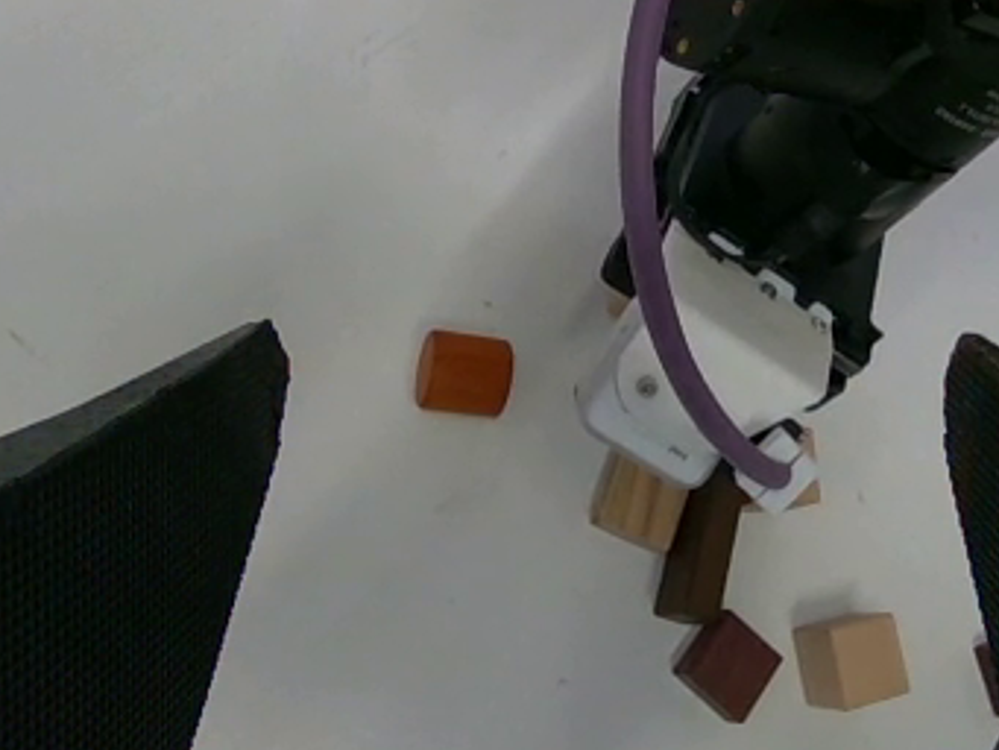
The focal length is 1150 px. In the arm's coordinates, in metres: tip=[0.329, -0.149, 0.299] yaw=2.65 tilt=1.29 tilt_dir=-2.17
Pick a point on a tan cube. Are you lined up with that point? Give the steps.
Tan cube: pixel (848, 654)
Going straight down, the gripper lands at: (333, 552)
Gap right in the picture: about 0.192 m
Gap up in the picture: about -0.030 m
Picture right, in the arm's axes = (cos(yaw), sin(yaw)) = (cos(2.65), sin(2.65)) = (-0.882, 0.472)
Picture up, in the arm's axes = (-sin(yaw), cos(yaw)) = (-0.472, -0.882)
Move = gap right * picture right + gap up * picture up = 0.192 * (-0.882, 0.472) + (-0.030) * (-0.472, -0.882) = (-0.155, 0.117) m
New position = tip + move = (0.329, -0.149) + (-0.155, 0.117) = (0.174, -0.032) m
Distance to move = sqrt((-0.155)^2 + 0.117^2) = 0.194 m
Lined up (within 0.02 m)? 0.194 >= 0.02, so no
